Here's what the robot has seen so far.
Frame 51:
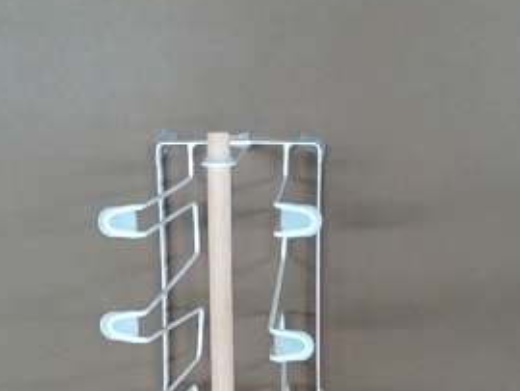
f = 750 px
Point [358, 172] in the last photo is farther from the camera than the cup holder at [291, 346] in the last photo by 14.1 cm.
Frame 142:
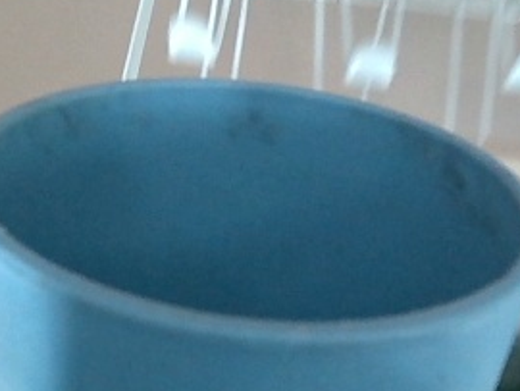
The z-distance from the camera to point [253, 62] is 58.7 cm.
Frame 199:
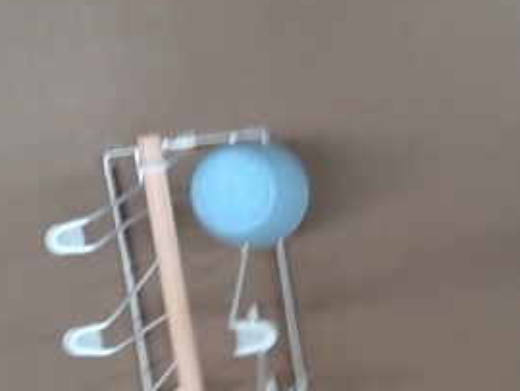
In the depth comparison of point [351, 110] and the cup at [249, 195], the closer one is the cup at [249, 195].
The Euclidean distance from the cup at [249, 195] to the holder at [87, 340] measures 14.1 cm.
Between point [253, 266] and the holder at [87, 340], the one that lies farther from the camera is point [253, 266].
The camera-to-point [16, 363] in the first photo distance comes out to 63.7 cm.
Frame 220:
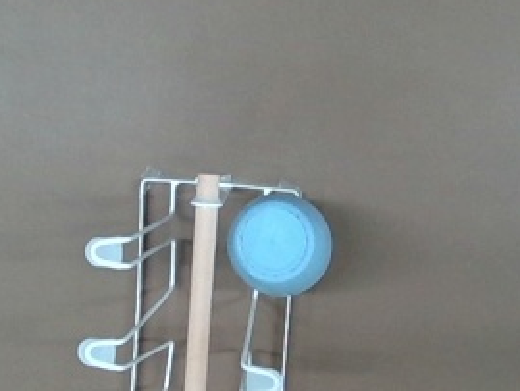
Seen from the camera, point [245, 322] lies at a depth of 63.8 cm.
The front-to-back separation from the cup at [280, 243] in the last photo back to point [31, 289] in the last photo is 15.8 cm.
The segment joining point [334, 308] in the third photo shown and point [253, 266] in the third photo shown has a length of 7.7 cm.
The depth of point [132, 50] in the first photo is 60.2 cm.
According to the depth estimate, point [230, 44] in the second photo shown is 57.2 cm from the camera.
